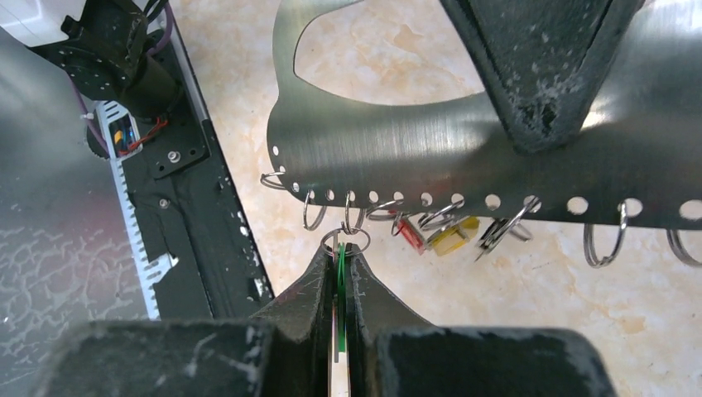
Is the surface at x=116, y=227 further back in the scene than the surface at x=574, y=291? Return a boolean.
true
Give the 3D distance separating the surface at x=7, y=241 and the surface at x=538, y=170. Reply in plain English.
The segment joining the surface at x=7, y=241 and the surface at x=538, y=170 has a length of 55.8 centimetres.
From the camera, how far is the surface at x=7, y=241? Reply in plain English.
Seen from the camera, the surface at x=7, y=241 lies at a depth of 41.5 centimetres.
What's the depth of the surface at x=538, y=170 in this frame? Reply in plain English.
Looking through the camera, the surface at x=538, y=170 is about 8.8 centimetres away.
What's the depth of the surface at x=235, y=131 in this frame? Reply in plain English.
The range from the camera to the surface at x=235, y=131 is 41.0 centimetres.
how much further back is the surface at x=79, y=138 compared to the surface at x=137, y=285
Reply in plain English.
The distance from the camera to the surface at x=79, y=138 exceeds that to the surface at x=137, y=285 by 6.6 centimetres.
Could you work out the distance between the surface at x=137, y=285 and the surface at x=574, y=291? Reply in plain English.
Straight-line distance, the surface at x=137, y=285 to the surface at x=574, y=291: 42.5 centimetres.
